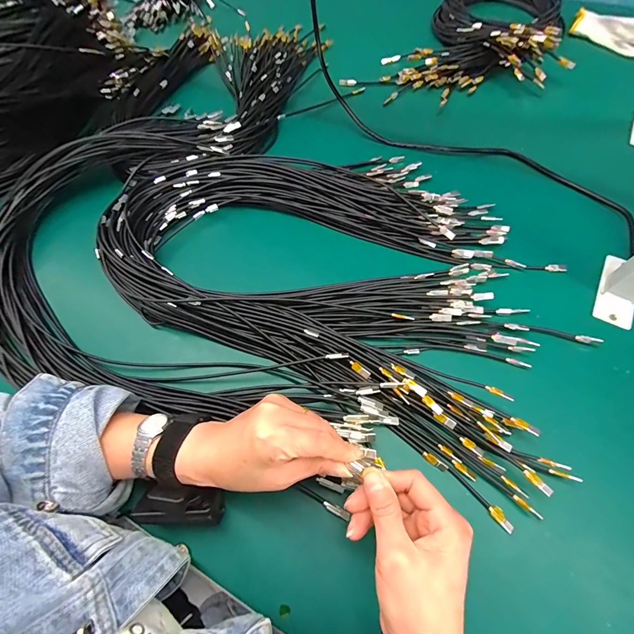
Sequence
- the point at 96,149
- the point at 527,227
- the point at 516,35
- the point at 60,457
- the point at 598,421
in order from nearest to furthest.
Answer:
the point at 60,457 → the point at 598,421 → the point at 527,227 → the point at 96,149 → the point at 516,35

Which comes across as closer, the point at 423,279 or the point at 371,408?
the point at 371,408

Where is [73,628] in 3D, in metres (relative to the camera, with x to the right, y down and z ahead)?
(-0.137, 0.176, 0.184)

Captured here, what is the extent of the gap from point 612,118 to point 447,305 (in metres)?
0.48

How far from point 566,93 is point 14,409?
869mm

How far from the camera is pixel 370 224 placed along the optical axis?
1.501 feet

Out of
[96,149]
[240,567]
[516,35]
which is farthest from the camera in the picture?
[516,35]

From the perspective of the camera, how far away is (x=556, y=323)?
1.235ft

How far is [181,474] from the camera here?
0.26 meters

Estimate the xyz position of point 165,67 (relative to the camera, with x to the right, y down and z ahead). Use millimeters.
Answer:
(-299, -495, 655)

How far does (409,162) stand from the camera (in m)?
0.51

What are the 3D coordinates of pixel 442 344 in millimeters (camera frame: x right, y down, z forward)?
(142, 31, 372)

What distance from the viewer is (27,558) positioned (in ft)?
0.62

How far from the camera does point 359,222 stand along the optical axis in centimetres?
46.1

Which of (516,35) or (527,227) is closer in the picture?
(527,227)

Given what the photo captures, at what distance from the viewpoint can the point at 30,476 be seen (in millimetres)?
248

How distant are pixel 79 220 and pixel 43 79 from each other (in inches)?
9.95

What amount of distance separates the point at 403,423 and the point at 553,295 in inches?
9.74

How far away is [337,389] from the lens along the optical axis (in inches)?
13.26

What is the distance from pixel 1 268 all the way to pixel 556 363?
0.70m

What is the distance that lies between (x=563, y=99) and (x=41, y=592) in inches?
34.19

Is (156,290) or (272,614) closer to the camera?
(272,614)

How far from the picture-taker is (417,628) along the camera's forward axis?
18.3 cm
